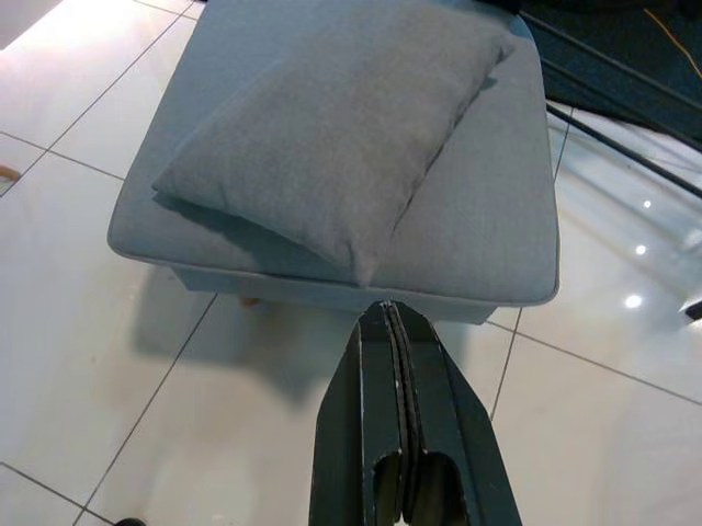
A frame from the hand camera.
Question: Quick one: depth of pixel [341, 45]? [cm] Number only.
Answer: 50.2

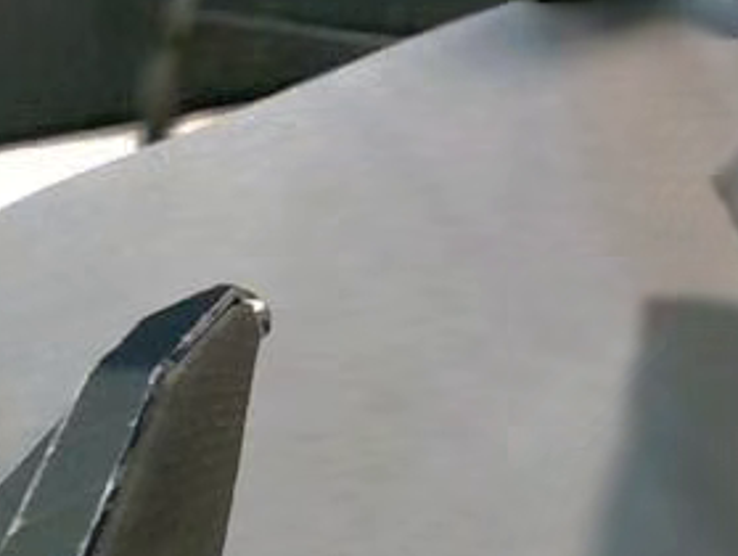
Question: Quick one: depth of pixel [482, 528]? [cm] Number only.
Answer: 39.6

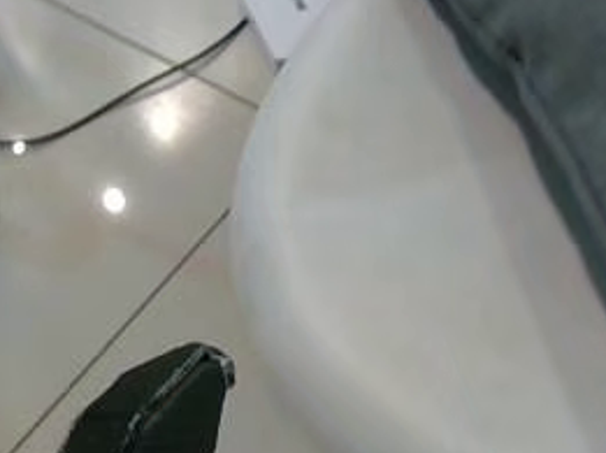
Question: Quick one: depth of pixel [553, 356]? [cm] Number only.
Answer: 29.9

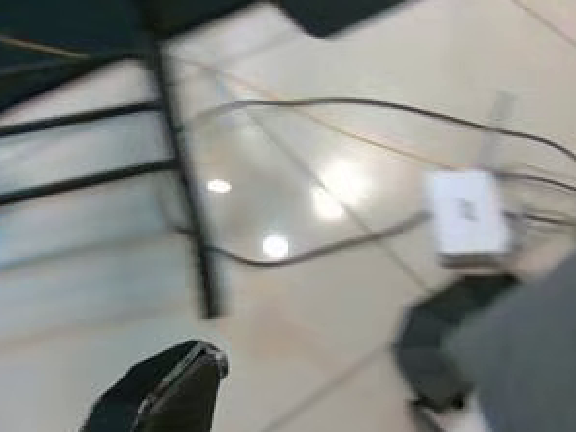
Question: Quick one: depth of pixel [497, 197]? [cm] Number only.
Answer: 101.0

